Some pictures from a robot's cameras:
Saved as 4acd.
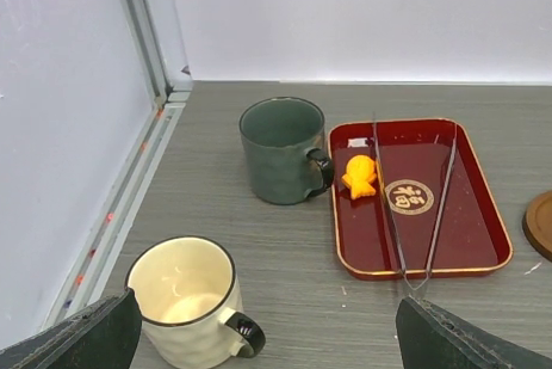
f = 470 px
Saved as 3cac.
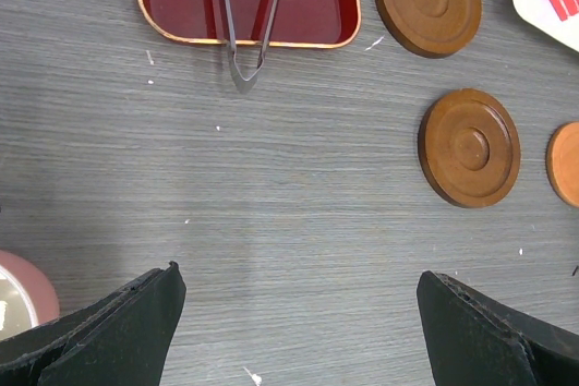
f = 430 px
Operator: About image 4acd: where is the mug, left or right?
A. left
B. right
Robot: A. left
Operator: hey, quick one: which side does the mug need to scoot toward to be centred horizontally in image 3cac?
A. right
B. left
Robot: A. right
